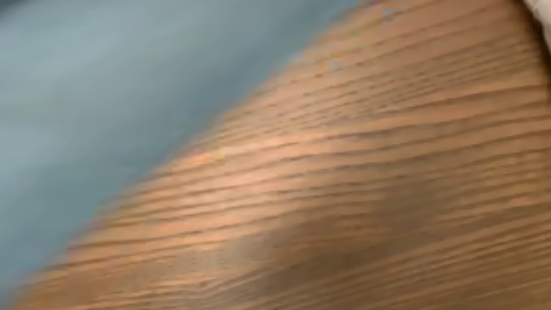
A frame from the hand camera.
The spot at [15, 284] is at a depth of 31.0 centimetres.
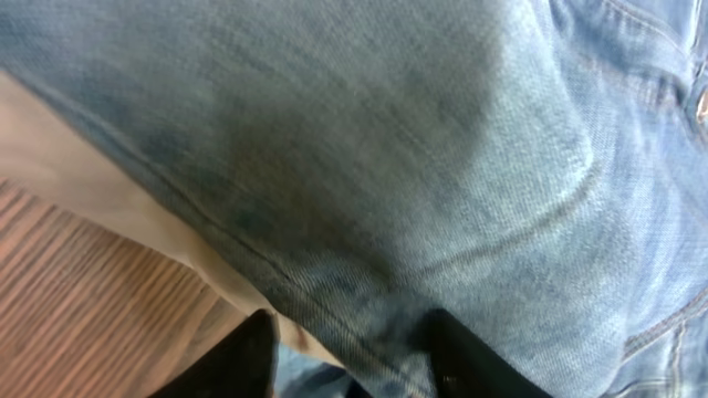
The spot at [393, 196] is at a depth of 8.3 centimetres.
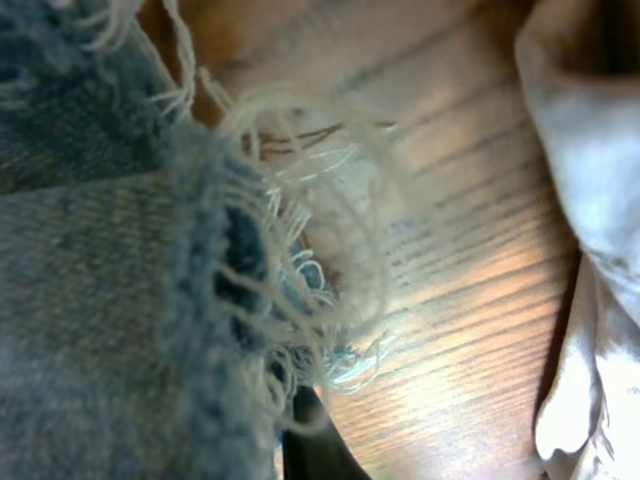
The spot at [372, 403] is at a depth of 13.1 centimetres.
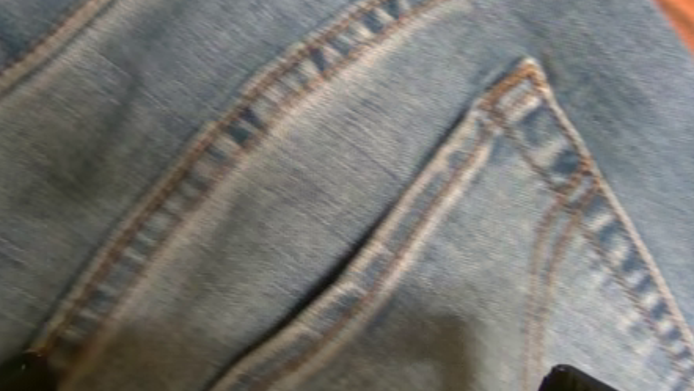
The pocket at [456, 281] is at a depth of 14.7 centimetres.
